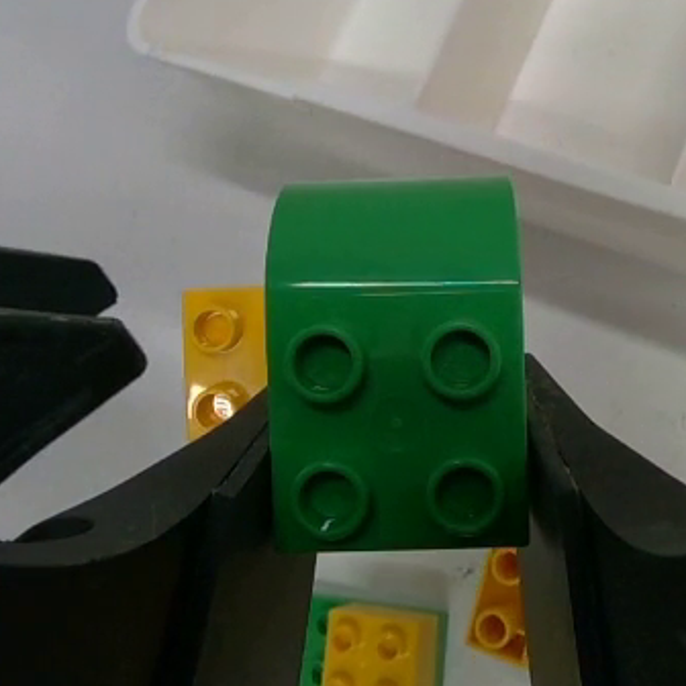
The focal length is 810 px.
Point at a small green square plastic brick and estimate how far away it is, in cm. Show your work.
Location: (395, 325)
Edges: (391, 181), (400, 547)
Size in the image = sqrt((400 - 391)**2 + (547 - 181)**2) = 366 px
Real size ~ 4.6 cm
Depth = focal length * real size / size in the image = 810 * 4.6 / 366 = 10.2 cm
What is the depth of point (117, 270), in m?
0.369
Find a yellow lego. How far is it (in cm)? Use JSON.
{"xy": [223, 315], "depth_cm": 15.6}
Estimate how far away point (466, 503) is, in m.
0.098
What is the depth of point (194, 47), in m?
0.296
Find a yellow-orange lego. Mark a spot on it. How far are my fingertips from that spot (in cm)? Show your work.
Where the fingertips would meet: at (418, 373), depth ~ 14.9 cm
Yellow-orange lego: at (382, 650), depth ~ 25.5 cm
Ahead = object depth - fingertip depth = 25.5 - 14.9 = 10.6 cm
Right of the fingertips ~ -1.5 cm
Down from the fingertips ~ 10.2 cm
Distance = sqrt(ahead**2 + right**2 + down**2) = sqrt(10.6**2 + (-1.5)**2 + 10.2**2) = 14.8 cm
